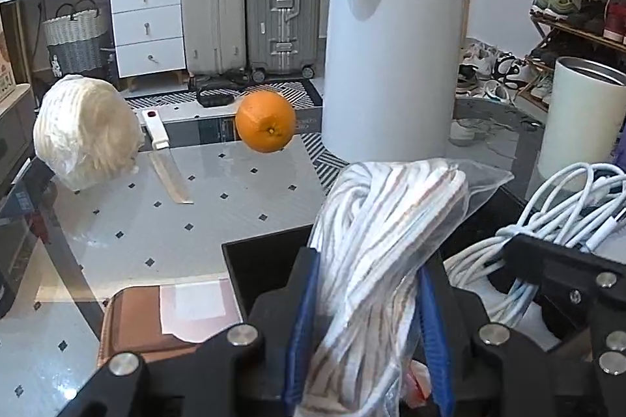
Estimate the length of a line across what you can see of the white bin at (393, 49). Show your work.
True span: about 13.3 cm
Edges: (326, 46), (459, 57)
Apparent span = sqrt((459 - 326)^2 + (57 - 46)^2) = 133 px
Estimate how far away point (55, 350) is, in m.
0.174
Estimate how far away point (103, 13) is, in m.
1.516
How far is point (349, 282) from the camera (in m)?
0.108
